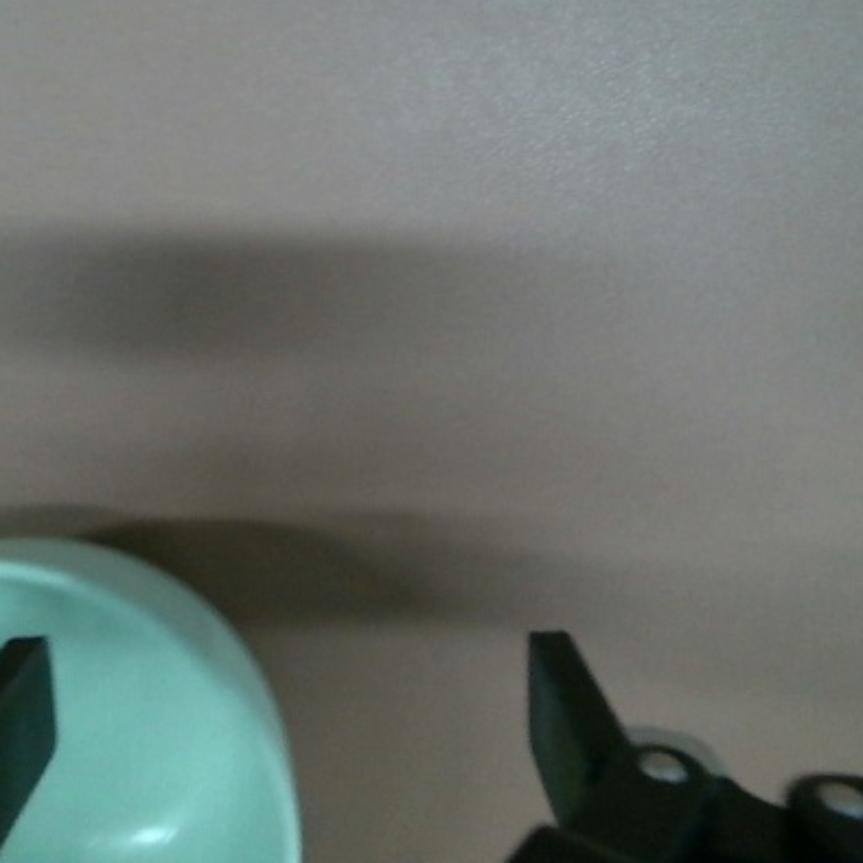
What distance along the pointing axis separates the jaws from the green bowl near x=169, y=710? 5.5 centimeters
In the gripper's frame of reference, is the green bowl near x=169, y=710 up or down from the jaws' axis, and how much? 4.5 centimeters down
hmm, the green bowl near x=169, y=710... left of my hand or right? left
